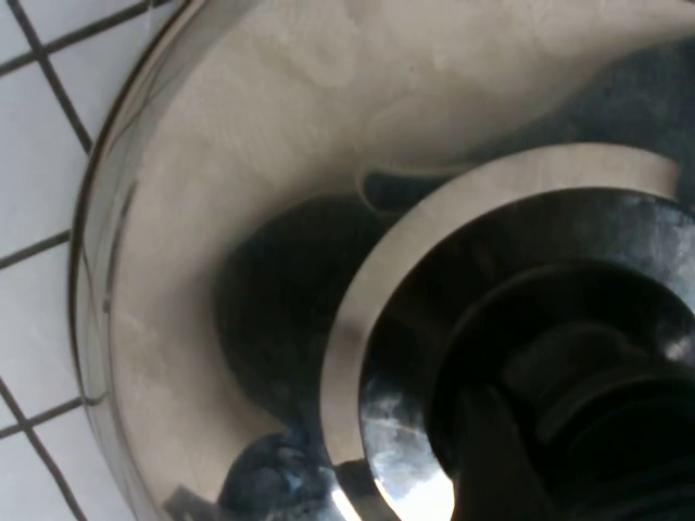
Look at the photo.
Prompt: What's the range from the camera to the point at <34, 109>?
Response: Somewhere near 13.6 centimetres.

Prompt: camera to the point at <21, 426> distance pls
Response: Around 15.7 centimetres.

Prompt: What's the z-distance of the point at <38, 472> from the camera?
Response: It's 15.9 centimetres away.

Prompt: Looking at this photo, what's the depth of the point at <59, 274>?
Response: Its depth is about 14.8 centimetres.

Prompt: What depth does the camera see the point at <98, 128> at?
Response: Approximately 14.1 centimetres.

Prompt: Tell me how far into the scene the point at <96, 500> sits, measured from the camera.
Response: Looks like 16.2 centimetres.

